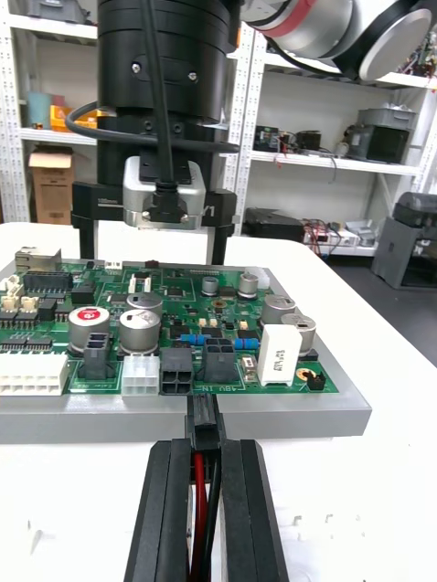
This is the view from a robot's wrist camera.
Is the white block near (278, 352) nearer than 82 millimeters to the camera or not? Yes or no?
no
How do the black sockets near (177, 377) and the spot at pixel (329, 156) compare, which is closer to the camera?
the black sockets near (177, 377)
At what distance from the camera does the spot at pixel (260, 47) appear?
~2032 millimeters
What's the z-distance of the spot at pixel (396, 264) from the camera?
~2453 millimeters
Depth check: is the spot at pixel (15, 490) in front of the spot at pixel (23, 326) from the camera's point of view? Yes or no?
yes
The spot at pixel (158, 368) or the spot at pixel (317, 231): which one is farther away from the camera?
the spot at pixel (317, 231)
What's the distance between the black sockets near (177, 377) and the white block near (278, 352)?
~44 millimeters
